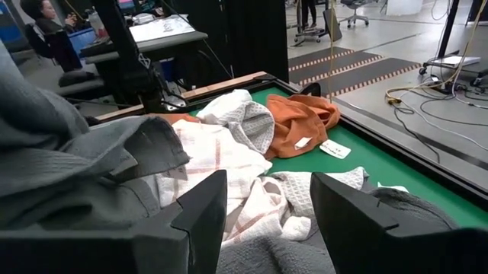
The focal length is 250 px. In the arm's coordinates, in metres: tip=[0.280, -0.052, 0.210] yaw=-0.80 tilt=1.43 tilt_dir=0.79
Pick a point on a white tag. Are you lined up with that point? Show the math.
White tag: pixel (303, 142)
Spot straight below the gripper: below the image
Offset right in the image ≈ 0.068 m
Offset up in the image ≈ 0.323 m
Image right, in the arm's axes = (cos(yaw), sin(yaw)) = (cos(-0.80), sin(-0.80)) = (0.697, -0.717)
Image up, in the arm's axes = (-sin(yaw), cos(yaw)) = (0.717, 0.697)
Move = offset right · image right + offset up · image up = 0.068 · (0.697, -0.717) + 0.323 · (0.717, 0.697) = (0.279, 0.176) m
Goal = tip + move = (0.280, -0.052) + (0.279, 0.176) = (0.559, 0.124) m
Distance to move = √(0.279² + 0.176²) = 0.330 m
Lined up (within 0.02 m)? 0.330 ≥ 0.02, so no
